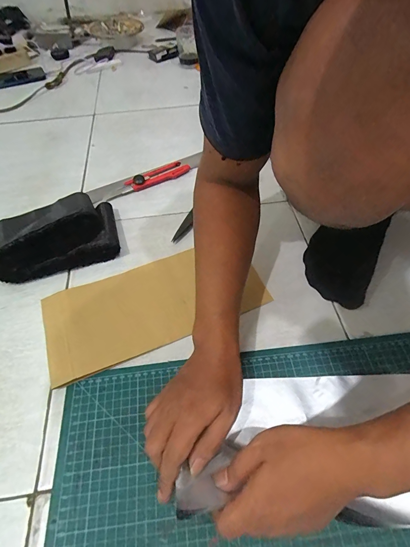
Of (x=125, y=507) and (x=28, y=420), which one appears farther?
(x=28, y=420)

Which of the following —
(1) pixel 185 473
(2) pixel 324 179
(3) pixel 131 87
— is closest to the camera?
(2) pixel 324 179

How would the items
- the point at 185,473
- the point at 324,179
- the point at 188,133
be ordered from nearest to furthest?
the point at 324,179, the point at 185,473, the point at 188,133

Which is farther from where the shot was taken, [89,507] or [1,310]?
[1,310]

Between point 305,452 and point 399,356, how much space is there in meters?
0.234

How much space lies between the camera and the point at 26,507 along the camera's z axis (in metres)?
0.308

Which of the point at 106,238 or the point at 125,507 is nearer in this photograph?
the point at 125,507

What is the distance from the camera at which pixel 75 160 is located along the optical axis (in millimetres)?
644

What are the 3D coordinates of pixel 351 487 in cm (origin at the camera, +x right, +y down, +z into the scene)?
(11.3, 16.5, 22.6)

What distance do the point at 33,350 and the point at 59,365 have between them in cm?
6.0

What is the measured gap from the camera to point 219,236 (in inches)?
13.59

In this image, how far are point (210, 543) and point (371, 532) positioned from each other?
0.157 metres

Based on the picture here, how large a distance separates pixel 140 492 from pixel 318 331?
0.289 meters

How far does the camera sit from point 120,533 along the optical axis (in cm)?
29.2

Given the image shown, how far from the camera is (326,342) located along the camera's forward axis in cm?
40.2

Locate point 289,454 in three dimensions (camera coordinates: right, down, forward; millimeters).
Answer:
(68, 146, 238)

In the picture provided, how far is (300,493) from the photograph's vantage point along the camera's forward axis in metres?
0.230

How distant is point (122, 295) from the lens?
434 millimetres

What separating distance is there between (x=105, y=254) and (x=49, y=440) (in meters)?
0.259

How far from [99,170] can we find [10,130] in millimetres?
305

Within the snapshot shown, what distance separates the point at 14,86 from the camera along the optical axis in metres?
0.832

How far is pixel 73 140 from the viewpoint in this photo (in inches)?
26.99

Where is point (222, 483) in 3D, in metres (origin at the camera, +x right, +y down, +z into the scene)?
(0.016, 0.198, 0.277)
